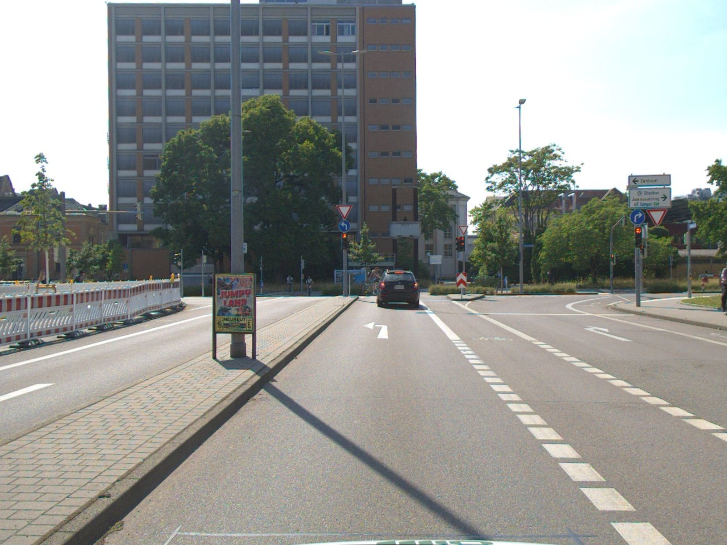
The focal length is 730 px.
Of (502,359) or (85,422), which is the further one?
(502,359)

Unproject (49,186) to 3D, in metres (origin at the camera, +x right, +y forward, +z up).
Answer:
(-12.21, 29.08, 3.19)

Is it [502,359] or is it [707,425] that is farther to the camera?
[502,359]

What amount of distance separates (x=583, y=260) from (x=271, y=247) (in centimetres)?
3113

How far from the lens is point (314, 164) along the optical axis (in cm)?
7764

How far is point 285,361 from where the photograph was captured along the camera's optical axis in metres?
11.5

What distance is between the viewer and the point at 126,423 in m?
6.63

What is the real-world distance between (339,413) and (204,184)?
69.3 meters

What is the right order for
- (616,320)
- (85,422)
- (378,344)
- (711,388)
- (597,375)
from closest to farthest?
1. (85,422)
2. (711,388)
3. (597,375)
4. (378,344)
5. (616,320)

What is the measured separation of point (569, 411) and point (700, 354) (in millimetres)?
6968

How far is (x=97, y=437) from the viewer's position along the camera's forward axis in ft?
20.1

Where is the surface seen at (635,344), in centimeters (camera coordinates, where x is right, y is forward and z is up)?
(588, 1563, -147)

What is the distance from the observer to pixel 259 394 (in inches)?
353

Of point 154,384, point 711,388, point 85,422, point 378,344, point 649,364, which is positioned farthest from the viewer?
point 378,344

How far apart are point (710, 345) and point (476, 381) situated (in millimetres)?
7929

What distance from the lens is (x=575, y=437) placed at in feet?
22.5

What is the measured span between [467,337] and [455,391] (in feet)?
25.8

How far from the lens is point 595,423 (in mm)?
7377

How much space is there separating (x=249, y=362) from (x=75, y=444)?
5087mm

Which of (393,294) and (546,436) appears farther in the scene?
(393,294)

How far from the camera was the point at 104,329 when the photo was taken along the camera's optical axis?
2038 centimetres

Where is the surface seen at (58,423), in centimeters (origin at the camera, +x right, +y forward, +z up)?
(-267, 658, -127)

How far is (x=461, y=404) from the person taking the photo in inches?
333
